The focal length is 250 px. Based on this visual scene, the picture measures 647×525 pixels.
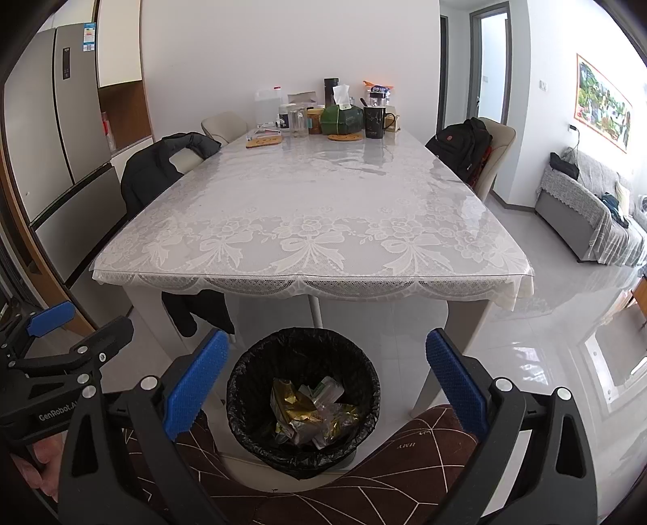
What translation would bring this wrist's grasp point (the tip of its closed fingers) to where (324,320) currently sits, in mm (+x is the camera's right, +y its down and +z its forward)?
(-22, 229, 1025)

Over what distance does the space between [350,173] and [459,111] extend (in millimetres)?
3120

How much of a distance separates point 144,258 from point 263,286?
23.6cm

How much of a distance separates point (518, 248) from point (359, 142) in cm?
65.5

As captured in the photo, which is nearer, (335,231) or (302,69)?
(335,231)

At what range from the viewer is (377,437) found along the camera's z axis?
0.734 metres

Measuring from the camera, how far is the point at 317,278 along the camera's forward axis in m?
0.294

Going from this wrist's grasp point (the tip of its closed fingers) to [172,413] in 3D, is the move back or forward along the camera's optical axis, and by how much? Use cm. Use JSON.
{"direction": "back", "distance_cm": 7.2}

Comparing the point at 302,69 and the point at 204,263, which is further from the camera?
the point at 302,69

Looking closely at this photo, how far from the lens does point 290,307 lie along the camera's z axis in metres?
1.220

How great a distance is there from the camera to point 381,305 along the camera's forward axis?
120.6 centimetres

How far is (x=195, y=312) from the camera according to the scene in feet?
2.786

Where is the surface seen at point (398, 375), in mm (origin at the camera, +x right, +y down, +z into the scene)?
(283, 461, 928)

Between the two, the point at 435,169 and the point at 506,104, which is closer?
the point at 435,169

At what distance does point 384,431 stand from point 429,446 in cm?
57.6

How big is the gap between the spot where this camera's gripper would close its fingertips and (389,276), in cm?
17.6

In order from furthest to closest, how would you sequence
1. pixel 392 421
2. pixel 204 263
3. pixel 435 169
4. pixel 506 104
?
pixel 506 104 > pixel 392 421 > pixel 435 169 > pixel 204 263

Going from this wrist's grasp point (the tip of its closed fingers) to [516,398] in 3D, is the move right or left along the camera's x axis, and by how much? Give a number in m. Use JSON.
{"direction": "right", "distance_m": 0.060}

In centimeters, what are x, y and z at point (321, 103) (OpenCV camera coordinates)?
(-4.6, -91.8, 122.4)

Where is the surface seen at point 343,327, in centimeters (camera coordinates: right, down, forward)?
(6.3, 29.5, 112.1)

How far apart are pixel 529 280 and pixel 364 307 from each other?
0.948 meters

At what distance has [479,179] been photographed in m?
0.918

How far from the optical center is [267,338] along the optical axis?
1.595ft

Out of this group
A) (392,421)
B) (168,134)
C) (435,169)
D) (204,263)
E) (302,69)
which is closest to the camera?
(204,263)

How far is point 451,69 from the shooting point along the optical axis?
2.150 meters

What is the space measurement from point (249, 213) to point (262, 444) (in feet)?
1.352

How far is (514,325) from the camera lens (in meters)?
1.041
